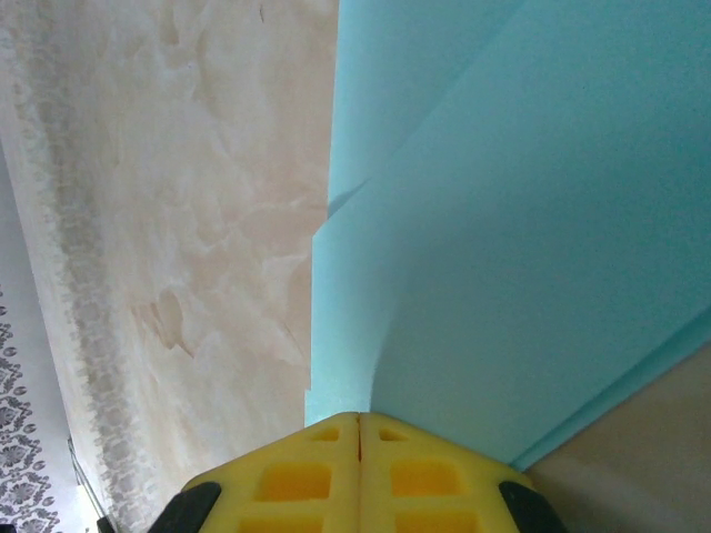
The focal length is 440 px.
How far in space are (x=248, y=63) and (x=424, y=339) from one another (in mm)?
76

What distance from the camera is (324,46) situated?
8.3 centimetres

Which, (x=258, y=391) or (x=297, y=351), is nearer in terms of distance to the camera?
(x=297, y=351)

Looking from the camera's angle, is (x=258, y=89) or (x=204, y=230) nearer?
(x=258, y=89)

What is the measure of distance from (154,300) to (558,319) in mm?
179

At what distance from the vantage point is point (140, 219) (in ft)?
0.611

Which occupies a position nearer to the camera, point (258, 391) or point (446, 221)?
point (446, 221)

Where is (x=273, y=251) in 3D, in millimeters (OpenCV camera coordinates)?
(-21, -5, 111)

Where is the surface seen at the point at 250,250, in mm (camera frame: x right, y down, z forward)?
(-29, -6, 119)

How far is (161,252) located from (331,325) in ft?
0.351

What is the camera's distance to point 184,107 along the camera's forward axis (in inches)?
5.21

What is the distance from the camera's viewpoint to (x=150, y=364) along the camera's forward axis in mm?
220

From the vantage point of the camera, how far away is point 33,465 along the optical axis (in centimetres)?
63.4

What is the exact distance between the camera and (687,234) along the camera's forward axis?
0.154ft

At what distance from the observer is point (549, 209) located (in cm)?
5.7

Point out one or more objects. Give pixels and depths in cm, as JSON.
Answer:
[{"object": "paper", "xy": [522, 222], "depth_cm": 6.0}]

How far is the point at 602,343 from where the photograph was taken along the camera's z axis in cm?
5.5

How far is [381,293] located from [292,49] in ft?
0.176
